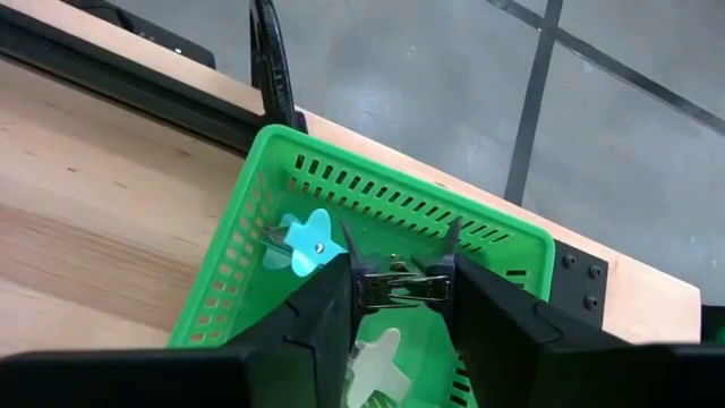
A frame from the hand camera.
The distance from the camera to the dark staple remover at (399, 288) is 0.096 meters.
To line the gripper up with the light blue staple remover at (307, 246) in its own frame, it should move 0.042 meters to the left and 0.028 meters down.
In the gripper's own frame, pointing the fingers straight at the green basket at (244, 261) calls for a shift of 0.071 meters to the left and 0.031 meters down.
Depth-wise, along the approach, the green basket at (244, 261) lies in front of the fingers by 0.059 meters.
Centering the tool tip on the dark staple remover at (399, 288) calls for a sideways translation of 0.003 meters to the left.
